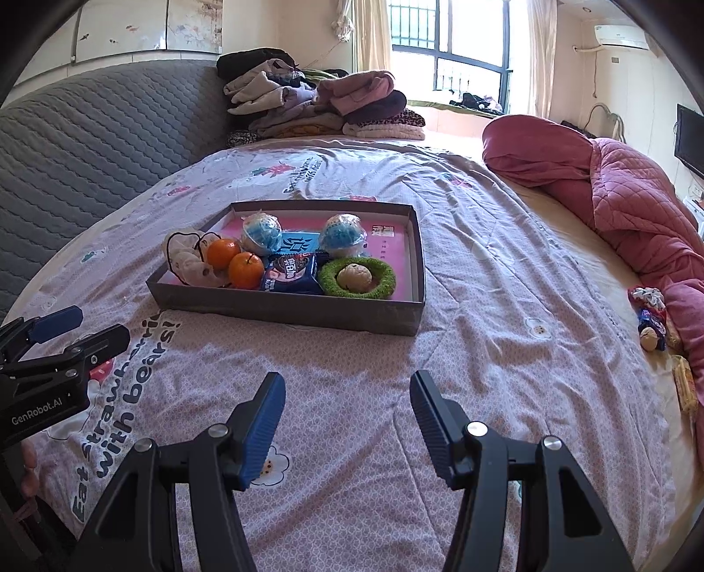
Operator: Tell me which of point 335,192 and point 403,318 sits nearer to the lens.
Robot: point 403,318
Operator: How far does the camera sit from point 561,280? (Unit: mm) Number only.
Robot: 277
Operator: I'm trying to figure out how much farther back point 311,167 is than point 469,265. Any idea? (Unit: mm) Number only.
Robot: 286
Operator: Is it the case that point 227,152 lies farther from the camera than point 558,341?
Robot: yes
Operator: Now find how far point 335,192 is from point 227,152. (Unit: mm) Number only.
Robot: 694
